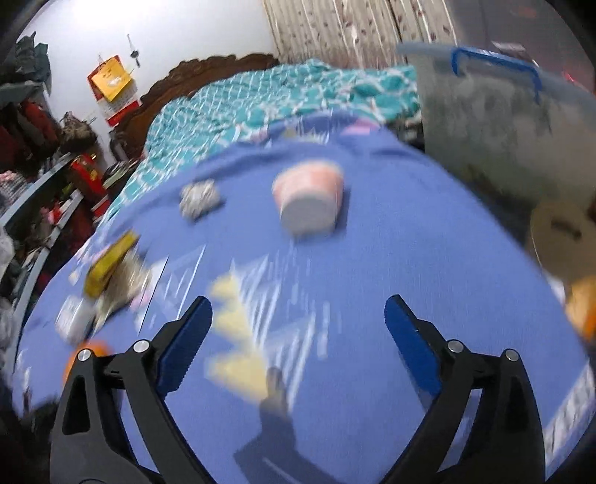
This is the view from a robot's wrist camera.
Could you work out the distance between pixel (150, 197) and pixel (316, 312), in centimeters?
About 45.6 cm, straight-line.

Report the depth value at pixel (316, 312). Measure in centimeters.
Somewhere near 16.7 cm.

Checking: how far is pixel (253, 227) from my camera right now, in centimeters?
Pixel (253, 227) sits about 26.7 cm away.

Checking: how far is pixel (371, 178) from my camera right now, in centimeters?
Around 26.6 cm.

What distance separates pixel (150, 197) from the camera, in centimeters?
43.0 cm from the camera.

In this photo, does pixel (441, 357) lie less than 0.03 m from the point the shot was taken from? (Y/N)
N

